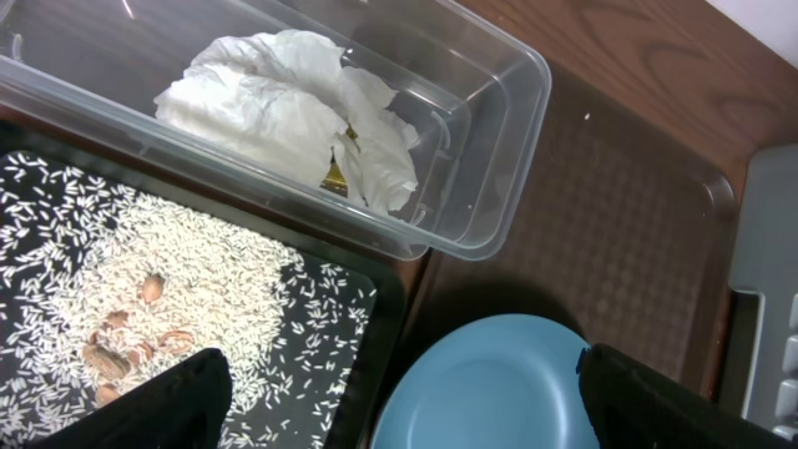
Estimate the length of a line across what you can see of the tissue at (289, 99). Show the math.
Physical span ≈ 13.6 cm
Edges: (195, 57), (408, 153)
Span in the image = √((408 − 195)² + (153 − 57)²) = 234 px
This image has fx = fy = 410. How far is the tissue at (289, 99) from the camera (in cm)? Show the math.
Depth = focal length × physical span ÷ span in the image = 410 × 13.6 ÷ 234 = 23.8 cm
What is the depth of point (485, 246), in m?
0.215
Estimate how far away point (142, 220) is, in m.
0.255
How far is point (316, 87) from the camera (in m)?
0.259
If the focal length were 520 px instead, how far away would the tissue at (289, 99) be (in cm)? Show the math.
Depth = focal length × physical span ÷ span in the image = 520 × 13.6 ÷ 234 = 30.2 cm
